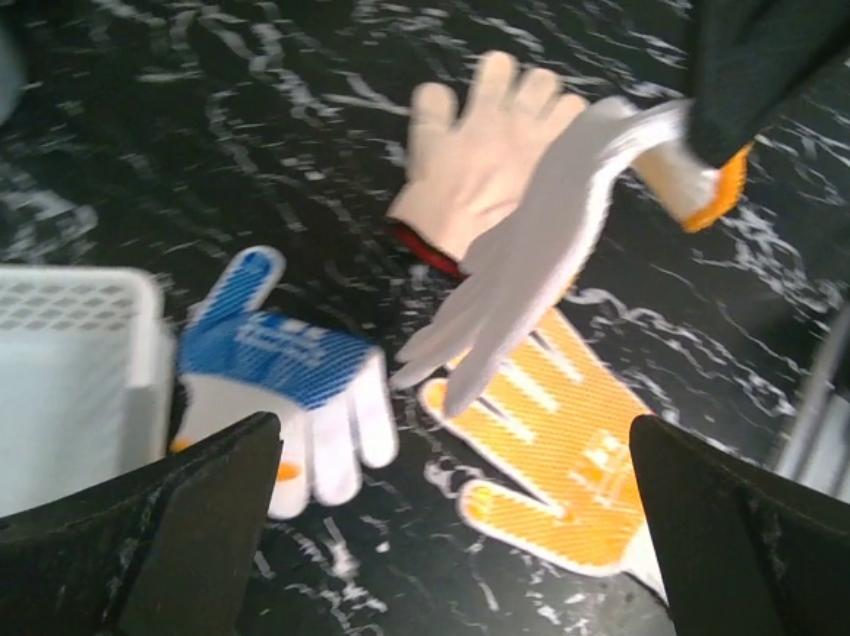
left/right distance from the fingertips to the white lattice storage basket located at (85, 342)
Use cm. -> 23.6 cm to the left
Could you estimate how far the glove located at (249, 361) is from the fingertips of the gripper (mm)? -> ~239 mm
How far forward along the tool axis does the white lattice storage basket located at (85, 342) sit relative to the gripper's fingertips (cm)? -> ~15.5 cm
